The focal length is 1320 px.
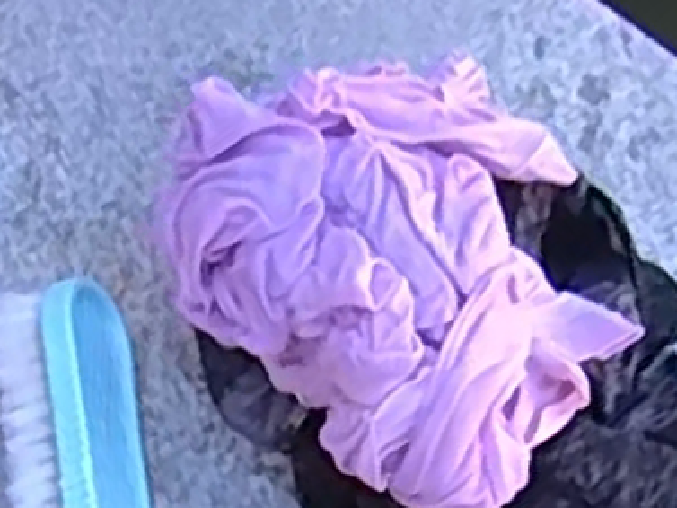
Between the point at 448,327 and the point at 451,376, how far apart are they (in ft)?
0.05

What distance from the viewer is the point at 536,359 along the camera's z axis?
0.44 metres

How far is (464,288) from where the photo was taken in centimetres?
42.4

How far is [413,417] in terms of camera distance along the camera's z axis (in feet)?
1.39

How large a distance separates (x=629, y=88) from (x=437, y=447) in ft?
0.84

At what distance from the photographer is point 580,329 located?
46.1 centimetres

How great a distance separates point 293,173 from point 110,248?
0.483 ft

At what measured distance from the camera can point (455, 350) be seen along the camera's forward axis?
421 millimetres

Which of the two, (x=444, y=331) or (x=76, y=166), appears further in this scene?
(x=76, y=166)

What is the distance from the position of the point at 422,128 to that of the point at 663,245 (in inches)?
6.30

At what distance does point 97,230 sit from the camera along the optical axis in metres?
0.57

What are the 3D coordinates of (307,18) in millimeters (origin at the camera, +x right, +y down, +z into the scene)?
(-15, -110, 621)

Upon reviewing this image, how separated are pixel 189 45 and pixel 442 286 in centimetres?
24.0

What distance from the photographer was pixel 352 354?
1.378 ft

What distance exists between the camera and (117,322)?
532 millimetres

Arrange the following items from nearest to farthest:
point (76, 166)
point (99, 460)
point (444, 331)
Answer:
1. point (444, 331)
2. point (99, 460)
3. point (76, 166)

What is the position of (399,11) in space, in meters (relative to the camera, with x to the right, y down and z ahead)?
(0.028, -0.114, 0.627)

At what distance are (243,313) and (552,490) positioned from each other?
12.2 centimetres

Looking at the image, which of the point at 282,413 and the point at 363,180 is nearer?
the point at 363,180

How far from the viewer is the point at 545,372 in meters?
0.44

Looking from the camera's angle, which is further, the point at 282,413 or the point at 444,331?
the point at 282,413

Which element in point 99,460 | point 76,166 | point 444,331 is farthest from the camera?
point 76,166

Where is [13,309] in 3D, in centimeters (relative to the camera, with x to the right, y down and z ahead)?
(-12.8, 2.2, 51.0)
